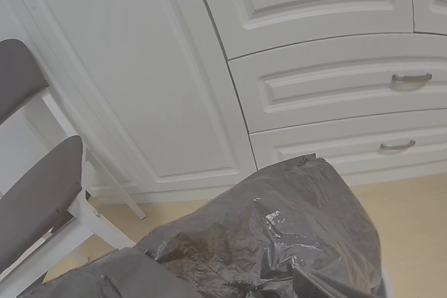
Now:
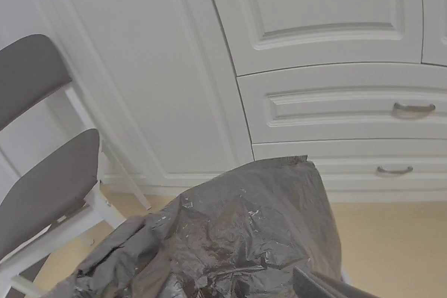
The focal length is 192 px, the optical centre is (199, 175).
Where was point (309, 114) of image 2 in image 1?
[307, 94]
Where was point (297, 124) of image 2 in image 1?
[296, 107]
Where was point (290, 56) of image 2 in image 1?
[283, 34]
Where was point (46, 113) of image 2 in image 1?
[24, 123]
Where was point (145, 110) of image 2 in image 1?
[130, 110]
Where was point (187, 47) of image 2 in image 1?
[171, 34]
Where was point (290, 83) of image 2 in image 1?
[285, 63]
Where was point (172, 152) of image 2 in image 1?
[163, 153]
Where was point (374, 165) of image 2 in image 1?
[377, 143]
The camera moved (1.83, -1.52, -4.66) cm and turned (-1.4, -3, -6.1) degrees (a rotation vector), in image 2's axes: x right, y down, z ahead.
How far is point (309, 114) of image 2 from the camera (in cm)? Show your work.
In image 1: (307, 94)
Lens distortion: too large to triangulate
Estimated depth ≈ 38.9 cm
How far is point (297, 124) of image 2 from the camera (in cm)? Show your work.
In image 1: (296, 107)
Lens distortion: too large to triangulate
Estimated depth ≈ 41.9 cm
